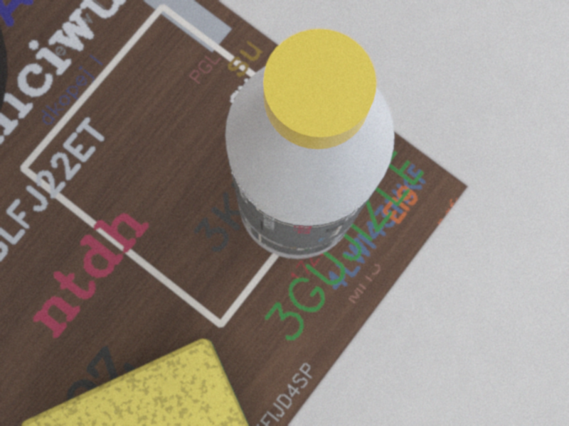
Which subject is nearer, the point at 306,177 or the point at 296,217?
the point at 306,177

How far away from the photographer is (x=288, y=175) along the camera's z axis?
23.9 cm

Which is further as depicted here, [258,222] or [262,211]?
[258,222]

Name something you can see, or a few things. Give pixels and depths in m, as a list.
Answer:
- bottle [308, 143]: 0.214 m

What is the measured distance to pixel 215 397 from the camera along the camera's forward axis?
0.334 meters

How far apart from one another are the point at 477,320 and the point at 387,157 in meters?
1.033

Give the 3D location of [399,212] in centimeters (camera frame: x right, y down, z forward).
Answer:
(5.5, 0.0, 37.8)

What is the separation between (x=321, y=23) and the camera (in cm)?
131.4

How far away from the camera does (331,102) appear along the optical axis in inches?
8.20

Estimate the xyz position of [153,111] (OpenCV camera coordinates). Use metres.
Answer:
(-0.063, -0.049, 0.384)

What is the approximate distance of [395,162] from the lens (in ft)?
1.253

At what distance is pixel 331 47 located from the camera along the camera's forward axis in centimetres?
21.1

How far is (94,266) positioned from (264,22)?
100.4cm

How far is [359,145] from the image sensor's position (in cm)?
23.4

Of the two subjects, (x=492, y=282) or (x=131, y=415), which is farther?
(x=492, y=282)

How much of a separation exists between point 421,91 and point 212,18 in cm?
94.7

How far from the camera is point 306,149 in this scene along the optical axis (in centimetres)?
22.6

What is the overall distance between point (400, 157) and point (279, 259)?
0.076m
